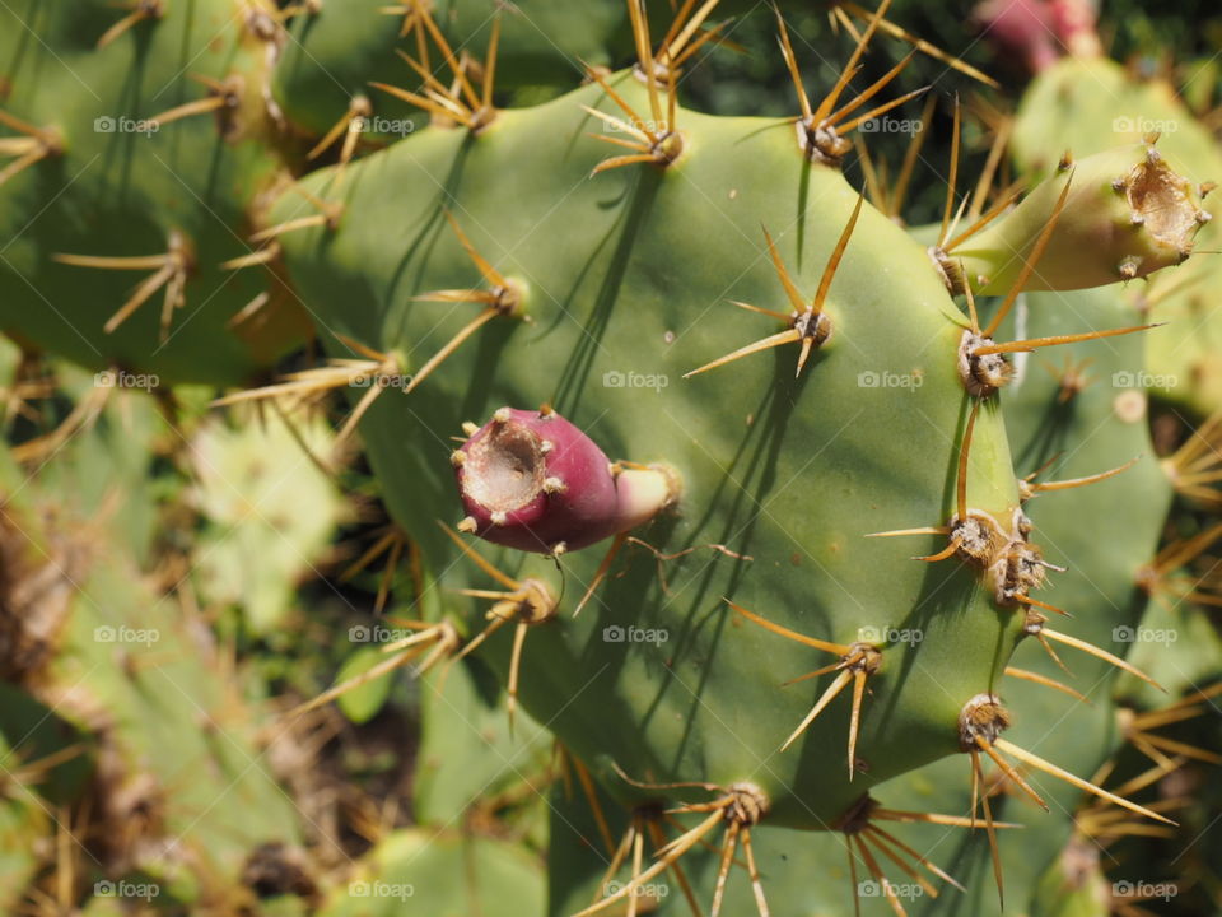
**Question:** how long is the thing, the cactus fruit at (x=1087, y=223)
In cm, please. Roughly is fine.
**Answer:** 6 centimetres.

**Question:** Any idea how wide the cactus fruit at (x=1087, y=223) is (cm)? Roughly is fine.
**Answer:** 3 centimetres.

**Question:** To grasp the bud on cactus pad at (x=551, y=484), what opening width is needed (cm)? Roughly is fine.
**Answer:** 3 centimetres.

